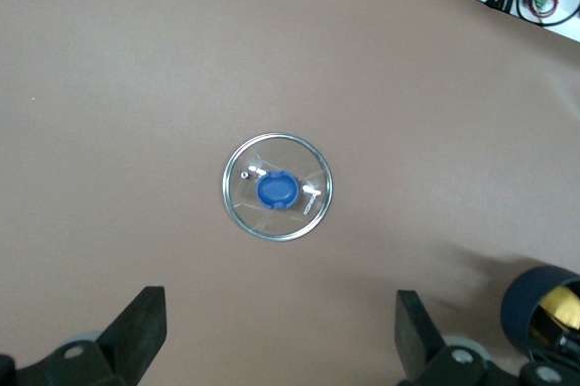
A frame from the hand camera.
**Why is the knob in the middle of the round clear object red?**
It's not red; it's blue.

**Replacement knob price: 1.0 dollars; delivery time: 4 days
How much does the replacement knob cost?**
The replacement knob costs 1.0 dollars.

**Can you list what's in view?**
Glass lid, gripper fingers, dark blue ring-shaped object with gold inside, part of a picture or item with cables

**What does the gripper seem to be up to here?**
Probably approaching something to pick it up

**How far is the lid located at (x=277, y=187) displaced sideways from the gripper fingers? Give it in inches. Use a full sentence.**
Measured sideways from the fingers, the position of the lid located at (x=277, y=187) is 1.2 inches to the left.

